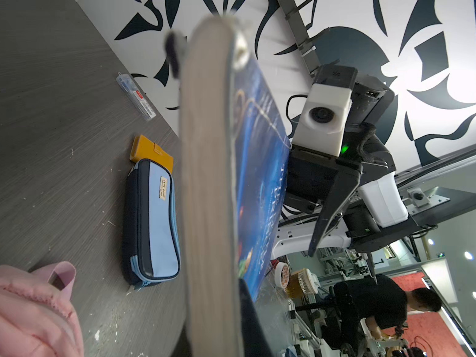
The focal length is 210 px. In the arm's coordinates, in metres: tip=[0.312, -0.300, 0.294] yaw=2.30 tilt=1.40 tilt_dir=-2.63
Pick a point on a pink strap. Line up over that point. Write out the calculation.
Pink strap: pixel (63, 268)
Going straight down, the gripper lands at: (27, 356)
Gap right in the picture ≈ 0.006 m
Gap up in the picture ≈ 0.090 m
Picture right, in the arm's axes = (cos(yaw), sin(yaw)) = (cos(2.30), sin(2.30)) = (-0.666, 0.746)
Picture up, in the arm's axes = (-sin(yaw), cos(yaw)) = (-0.746, -0.666)
Move = gap right · picture right + gap up · picture up = 0.006 · (-0.666, 0.746) + 0.090 · (-0.746, -0.666) = (-0.071, -0.055) m
Target = tip + move = (0.312, -0.300) + (-0.071, -0.055) = (0.241, -0.355) m
Distance to move = √((-0.071)² + (-0.055)²) = 0.090 m
Already lined up (within 0.02 m)? 0.090 ≥ 0.02, so no
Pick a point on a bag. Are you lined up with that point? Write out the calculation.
Bag: pixel (151, 257)
Going straight down, the gripper lands at: (27, 356)
Gap right in the picture ≈ 0.113 m
Gap up in the picture ≈ 0.139 m
Picture right, in the arm's axes = (cos(yaw), sin(yaw)) = (cos(2.30), sin(2.30)) = (-0.666, 0.746)
Picture up, in the arm's axes = (-sin(yaw), cos(yaw)) = (-0.746, -0.666)
Move = gap right · picture right + gap up · picture up = 0.113 · (-0.666, 0.746) + 0.139 · (-0.746, -0.666) = (-0.179, -0.008) m
Target = tip + move = (0.312, -0.300) + (-0.179, -0.008) = (0.133, -0.308) m
Distance to move = √((-0.179)² + (-0.008)²) = 0.179 m
Lined up (within 0.02 m)? 0.179 ≥ 0.02, so no
